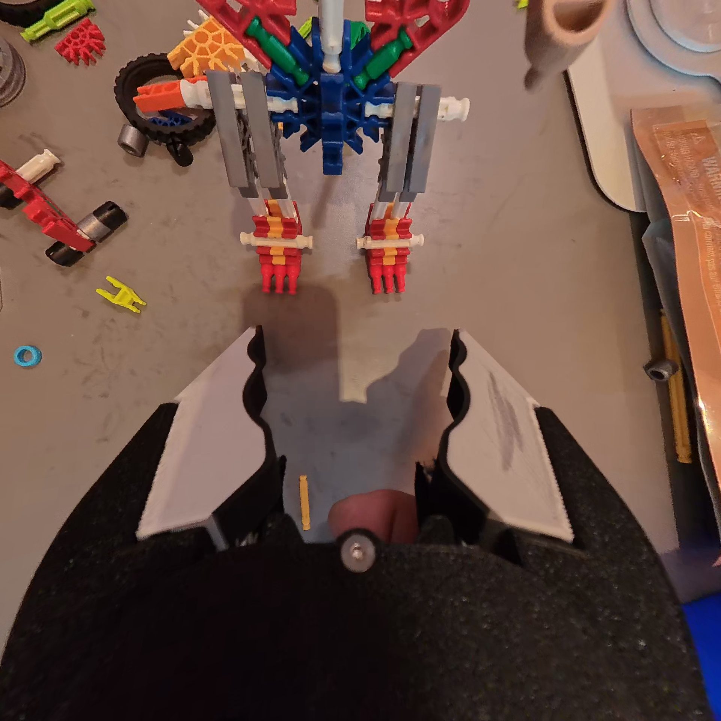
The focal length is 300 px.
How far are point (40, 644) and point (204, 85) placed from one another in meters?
0.13

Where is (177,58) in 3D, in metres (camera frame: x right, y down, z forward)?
(-0.088, -0.146, 0.146)

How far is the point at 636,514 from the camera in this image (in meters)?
0.17

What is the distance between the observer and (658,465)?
6.67 inches

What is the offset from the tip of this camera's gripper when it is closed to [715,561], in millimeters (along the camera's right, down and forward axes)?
(198, 127, 16)

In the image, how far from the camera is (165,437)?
7.7cm

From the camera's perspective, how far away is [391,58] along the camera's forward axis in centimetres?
7.9

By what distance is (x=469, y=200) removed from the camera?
0.17m

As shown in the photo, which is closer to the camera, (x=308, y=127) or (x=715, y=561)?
(x=308, y=127)

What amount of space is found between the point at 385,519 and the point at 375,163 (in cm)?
18.2

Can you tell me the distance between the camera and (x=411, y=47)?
0.08 m

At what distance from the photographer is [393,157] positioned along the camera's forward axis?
0.330 ft

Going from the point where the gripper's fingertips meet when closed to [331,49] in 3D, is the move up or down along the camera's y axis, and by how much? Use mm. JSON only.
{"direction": "up", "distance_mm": 64}

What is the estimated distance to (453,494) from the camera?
0.07 metres

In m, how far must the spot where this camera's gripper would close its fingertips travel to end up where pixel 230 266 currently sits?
0.07

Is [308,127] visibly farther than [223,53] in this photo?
No

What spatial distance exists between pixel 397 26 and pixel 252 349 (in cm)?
10.1

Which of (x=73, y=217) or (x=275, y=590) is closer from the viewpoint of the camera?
(x=275, y=590)

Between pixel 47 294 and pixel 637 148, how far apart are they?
320 millimetres

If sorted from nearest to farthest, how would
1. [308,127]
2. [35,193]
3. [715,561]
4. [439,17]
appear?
[439,17] → [308,127] → [35,193] → [715,561]

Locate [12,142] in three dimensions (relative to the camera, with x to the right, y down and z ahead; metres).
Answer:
(-0.169, -0.106, 0.147)

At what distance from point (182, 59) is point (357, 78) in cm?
12.6

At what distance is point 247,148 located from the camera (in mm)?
104

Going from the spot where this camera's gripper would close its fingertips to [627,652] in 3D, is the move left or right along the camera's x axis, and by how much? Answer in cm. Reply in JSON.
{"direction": "right", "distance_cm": 3.8}

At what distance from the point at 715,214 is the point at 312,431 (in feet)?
0.78

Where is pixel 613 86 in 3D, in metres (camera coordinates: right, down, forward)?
(0.146, -0.158, 0.175)

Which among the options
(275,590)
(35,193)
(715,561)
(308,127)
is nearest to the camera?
(275,590)
